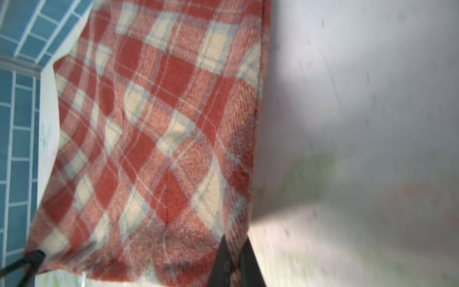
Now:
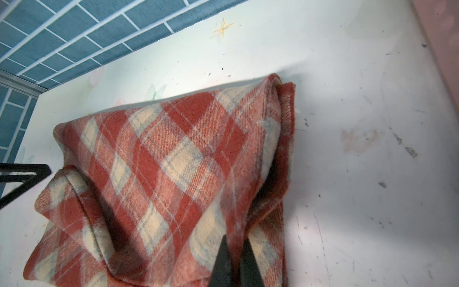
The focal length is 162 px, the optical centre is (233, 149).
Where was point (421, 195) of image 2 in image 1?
out of view
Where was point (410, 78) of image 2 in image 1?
out of view
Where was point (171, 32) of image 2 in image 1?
out of view
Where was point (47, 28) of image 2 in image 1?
out of view
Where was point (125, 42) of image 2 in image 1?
out of view
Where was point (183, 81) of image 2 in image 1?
out of view
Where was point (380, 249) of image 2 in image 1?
[393, 49]
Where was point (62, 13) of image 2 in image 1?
out of view
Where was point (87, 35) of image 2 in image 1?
out of view
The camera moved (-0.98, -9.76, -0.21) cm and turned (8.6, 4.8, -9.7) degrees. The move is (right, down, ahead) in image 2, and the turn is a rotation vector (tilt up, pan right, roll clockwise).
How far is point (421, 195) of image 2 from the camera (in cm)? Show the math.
In image 1: out of view, so can't triangulate
Depth: about 12.0 cm
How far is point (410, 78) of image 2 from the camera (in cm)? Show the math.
In image 1: out of view, so can't triangulate
Depth: about 14.1 cm
